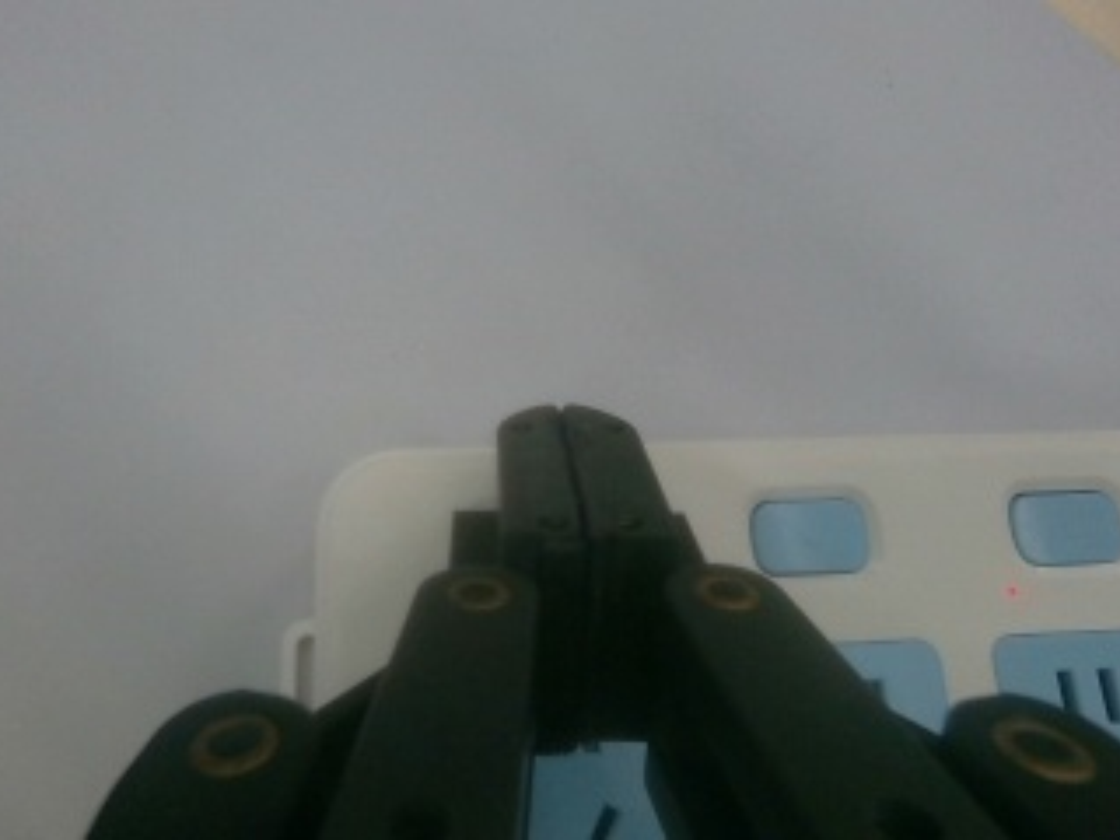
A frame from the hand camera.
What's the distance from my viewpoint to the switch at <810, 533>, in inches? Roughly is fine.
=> Looks like 5 inches.
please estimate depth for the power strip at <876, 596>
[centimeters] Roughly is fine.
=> That's 11 centimeters.
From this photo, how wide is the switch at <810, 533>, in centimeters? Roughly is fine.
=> It's about 1 centimeter across.
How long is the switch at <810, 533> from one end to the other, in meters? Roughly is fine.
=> Probably 0.02 meters.
